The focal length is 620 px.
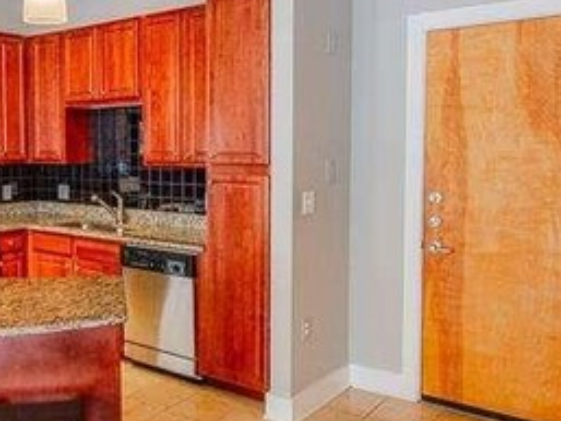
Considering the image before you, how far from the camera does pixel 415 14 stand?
3.61m

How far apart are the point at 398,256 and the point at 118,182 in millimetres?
2186

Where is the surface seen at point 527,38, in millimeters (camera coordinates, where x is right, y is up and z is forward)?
(1168, 862, 3381)

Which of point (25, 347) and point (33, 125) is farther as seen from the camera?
point (33, 125)

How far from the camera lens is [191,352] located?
12.6ft

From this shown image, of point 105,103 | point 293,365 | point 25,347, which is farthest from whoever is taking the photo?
point 105,103

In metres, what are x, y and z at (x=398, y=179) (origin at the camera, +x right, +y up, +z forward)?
(0.62, 0.18, 3.74)

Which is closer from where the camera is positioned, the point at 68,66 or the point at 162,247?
the point at 162,247

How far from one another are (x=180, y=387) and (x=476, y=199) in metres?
2.01

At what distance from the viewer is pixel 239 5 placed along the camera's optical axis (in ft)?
11.5

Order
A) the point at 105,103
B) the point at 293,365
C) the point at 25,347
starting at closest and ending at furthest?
the point at 25,347 < the point at 293,365 < the point at 105,103

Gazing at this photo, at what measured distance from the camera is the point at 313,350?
3593mm

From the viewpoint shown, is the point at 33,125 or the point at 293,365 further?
the point at 33,125

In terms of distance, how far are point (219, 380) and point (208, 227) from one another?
0.92m

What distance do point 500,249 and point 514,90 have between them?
2.68 feet

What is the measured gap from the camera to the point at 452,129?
3.59 m

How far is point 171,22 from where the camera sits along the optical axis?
3.99 m

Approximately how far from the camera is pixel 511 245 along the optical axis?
352 cm

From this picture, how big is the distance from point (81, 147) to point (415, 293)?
2.74m

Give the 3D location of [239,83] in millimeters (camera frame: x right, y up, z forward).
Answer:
(-257, 719, 3527)

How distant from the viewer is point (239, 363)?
368 centimetres

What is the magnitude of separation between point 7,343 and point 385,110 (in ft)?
8.18

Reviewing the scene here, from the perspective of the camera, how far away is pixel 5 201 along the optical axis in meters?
4.91
